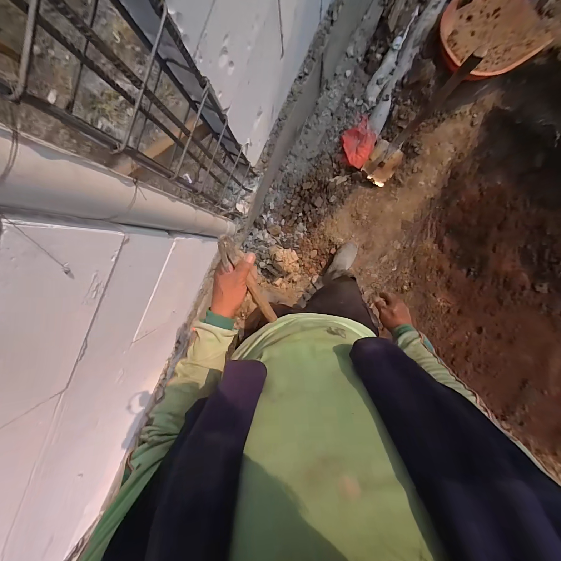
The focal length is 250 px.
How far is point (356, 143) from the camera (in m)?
1.305
